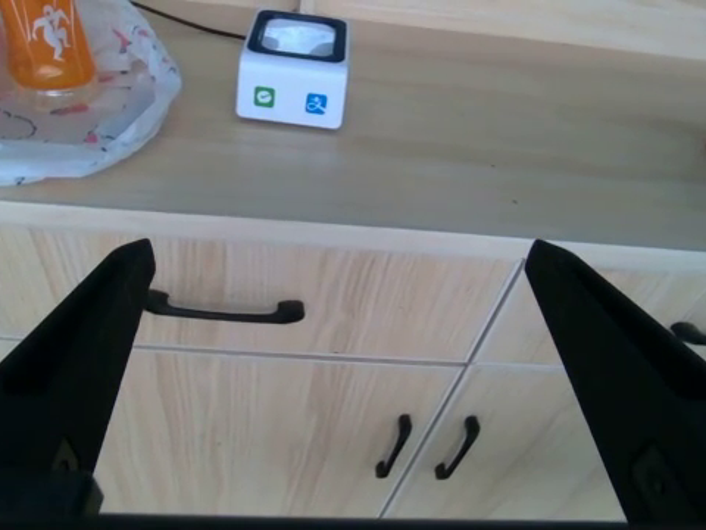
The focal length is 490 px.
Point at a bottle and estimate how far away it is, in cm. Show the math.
Pixel: (52, 68)
Edges: (8, 57), (88, 45)
Apparent size = √((88 − 8)² + (57 − 45)²) = 81 px
Actual size ≈ 6.2 cm
Distance from the camera = focal length × actual size ÷ apparent size = 490 × 6.2 ÷ 81 = 37.5 cm
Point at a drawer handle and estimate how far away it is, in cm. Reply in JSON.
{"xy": [290, 308], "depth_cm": 37.8}
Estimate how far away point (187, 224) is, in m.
0.327
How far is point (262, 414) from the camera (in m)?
0.498
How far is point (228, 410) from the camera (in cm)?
49.0
